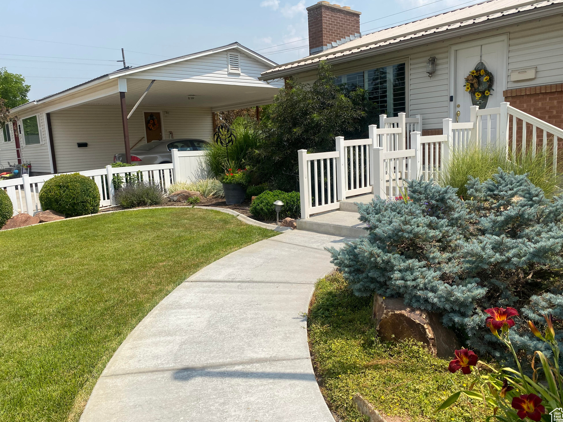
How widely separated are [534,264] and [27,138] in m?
23.3

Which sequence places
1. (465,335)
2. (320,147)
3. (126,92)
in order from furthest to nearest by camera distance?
1. (126,92)
2. (320,147)
3. (465,335)

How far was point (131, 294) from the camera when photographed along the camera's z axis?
14.1 feet

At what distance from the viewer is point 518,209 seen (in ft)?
9.74

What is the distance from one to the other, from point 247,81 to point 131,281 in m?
11.7

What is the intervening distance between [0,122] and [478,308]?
25080 millimetres

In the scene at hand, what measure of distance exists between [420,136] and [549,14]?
298 centimetres

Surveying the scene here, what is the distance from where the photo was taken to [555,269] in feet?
9.11

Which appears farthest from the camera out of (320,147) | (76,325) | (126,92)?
(126,92)

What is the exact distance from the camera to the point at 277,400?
240 centimetres

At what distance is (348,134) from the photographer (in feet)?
31.2

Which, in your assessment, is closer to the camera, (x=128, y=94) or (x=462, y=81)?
(x=462, y=81)

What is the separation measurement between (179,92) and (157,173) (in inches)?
235

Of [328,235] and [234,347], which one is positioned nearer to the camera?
[234,347]

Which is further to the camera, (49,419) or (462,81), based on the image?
(462,81)

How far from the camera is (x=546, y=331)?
5.38 ft

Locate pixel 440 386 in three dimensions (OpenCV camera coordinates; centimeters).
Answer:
(89, 99, 237)

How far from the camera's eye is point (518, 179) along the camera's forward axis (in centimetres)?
357

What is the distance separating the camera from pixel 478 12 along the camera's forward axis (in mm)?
8741

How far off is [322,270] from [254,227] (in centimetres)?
261

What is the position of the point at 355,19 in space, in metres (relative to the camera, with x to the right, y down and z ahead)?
(2.29, -5.95, 13.08)

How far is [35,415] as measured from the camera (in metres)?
2.41

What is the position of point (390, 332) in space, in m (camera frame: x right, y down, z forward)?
(0.73, 0.81, 2.82)
